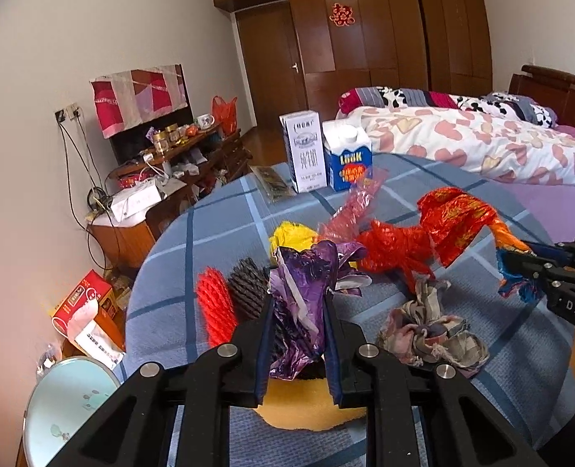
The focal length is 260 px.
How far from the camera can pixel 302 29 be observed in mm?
2483

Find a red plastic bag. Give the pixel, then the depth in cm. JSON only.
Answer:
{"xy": [393, 249], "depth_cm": 23.0}

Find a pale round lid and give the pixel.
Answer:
[68, 403]

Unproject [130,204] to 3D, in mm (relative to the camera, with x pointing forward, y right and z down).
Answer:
(984, -698, -133)

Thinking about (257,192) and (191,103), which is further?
(191,103)

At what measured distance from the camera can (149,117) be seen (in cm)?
136.6

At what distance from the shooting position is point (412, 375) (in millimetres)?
67

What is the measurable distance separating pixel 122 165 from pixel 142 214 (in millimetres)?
532

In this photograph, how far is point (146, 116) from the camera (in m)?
1.337

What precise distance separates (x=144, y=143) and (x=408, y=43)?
10.241 ft

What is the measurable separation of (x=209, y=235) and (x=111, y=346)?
87.0 cm

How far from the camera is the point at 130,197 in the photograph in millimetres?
978

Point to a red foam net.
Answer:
(214, 311)

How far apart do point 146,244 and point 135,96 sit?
93.4 cm

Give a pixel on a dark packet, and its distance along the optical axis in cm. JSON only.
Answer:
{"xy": [272, 183], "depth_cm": 44.6}

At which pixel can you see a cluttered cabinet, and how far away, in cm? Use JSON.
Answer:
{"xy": [181, 162], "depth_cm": 142.8}

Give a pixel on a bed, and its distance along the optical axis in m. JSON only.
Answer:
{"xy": [484, 145], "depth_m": 0.652}

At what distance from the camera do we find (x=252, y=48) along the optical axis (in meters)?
3.172

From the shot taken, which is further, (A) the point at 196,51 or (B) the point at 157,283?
(A) the point at 196,51

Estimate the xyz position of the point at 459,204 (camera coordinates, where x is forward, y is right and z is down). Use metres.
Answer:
(0.181, 0.144, -0.025)

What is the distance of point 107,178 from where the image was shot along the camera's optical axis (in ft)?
4.095

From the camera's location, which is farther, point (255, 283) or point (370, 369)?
point (255, 283)

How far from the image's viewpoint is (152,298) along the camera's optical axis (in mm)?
271
